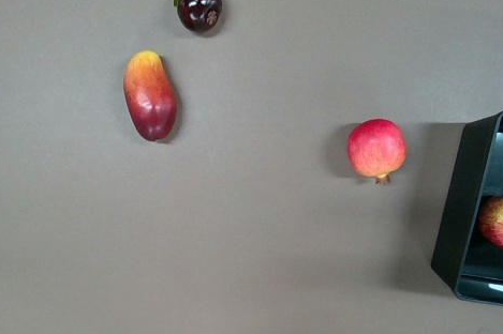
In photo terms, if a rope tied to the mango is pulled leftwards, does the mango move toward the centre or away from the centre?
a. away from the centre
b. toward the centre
a

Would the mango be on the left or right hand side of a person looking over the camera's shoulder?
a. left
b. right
a

